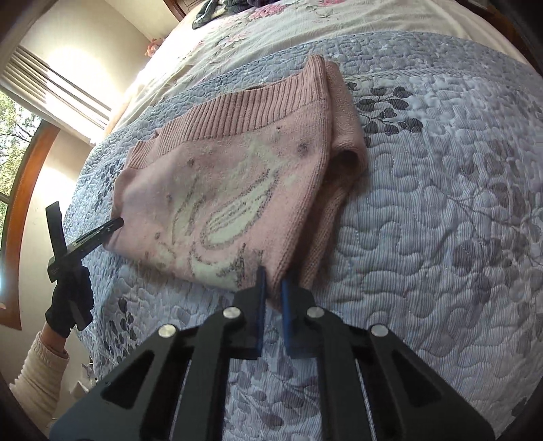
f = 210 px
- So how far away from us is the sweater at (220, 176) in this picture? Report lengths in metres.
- 0.224 metres
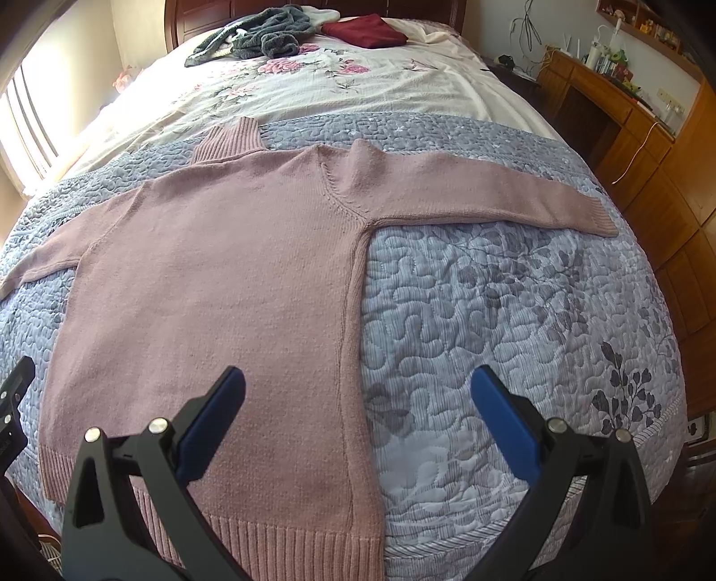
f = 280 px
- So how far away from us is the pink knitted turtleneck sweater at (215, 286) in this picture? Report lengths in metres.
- 0.269 metres
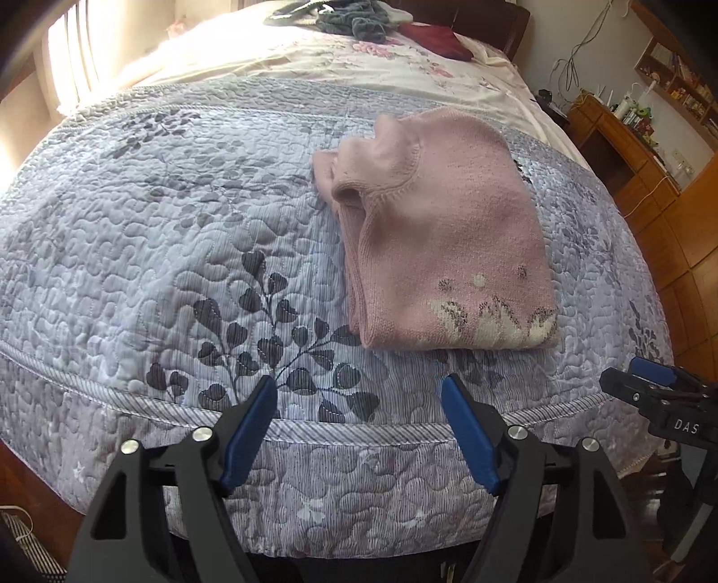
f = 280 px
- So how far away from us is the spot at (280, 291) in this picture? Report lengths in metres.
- 0.237 metres
